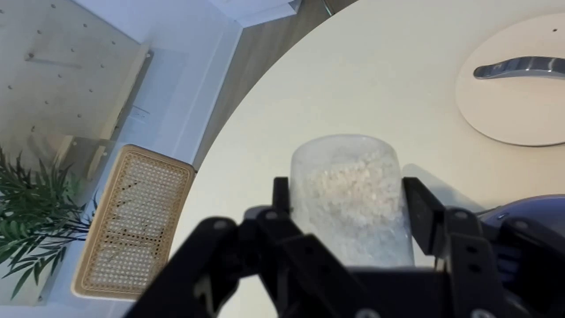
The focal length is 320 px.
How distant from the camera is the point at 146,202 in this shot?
3.577 feet

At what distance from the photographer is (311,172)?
156 mm

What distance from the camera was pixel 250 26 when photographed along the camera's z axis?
8.303 ft

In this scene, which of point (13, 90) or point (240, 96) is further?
point (240, 96)

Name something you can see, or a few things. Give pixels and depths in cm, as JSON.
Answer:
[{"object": "colourless cup", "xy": [352, 190], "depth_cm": 15.1}]

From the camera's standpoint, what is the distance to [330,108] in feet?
2.230

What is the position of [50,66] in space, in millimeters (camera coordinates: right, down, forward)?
(-1227, -488, 1696)

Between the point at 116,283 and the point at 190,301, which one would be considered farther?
the point at 116,283

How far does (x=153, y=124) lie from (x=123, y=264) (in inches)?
50.10

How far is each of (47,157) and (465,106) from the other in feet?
6.425

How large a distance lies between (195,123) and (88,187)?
0.789m

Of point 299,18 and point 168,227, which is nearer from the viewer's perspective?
point 168,227

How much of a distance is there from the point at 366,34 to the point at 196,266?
69.7 cm

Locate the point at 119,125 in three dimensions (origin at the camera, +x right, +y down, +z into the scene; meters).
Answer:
(-1.001, -0.206, 1.957)

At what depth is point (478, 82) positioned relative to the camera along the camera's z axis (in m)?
0.490

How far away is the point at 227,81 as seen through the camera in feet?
7.834

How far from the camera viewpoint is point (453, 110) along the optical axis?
0.513 metres

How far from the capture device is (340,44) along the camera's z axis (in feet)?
2.400
